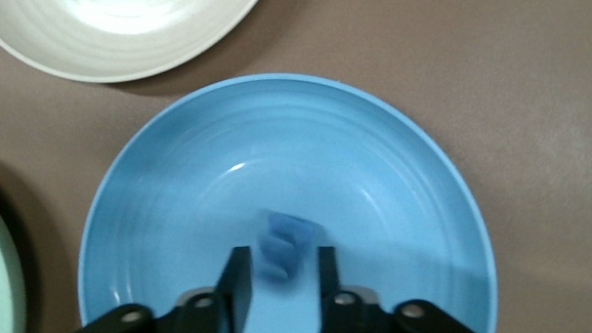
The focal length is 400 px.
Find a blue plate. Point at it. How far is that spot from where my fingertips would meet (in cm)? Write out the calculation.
Where the fingertips would meet: pixel (283, 267), depth ≈ 16.4 cm
Blue plate: pixel (299, 146), depth ≈ 20.3 cm
Forward = object depth − fingertip depth = 20.3 − 16.4 = 3.9 cm
Right of the fingertips ≈ 0.6 cm
Down from the fingertips ≈ -4.8 cm
Straight-line distance = √(forward² + right² + down²) = √(3.9² + 0.6² + (-4.8)²) = 6.2 cm
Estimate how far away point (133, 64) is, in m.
0.204
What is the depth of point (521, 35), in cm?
19.7
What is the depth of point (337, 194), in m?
0.199
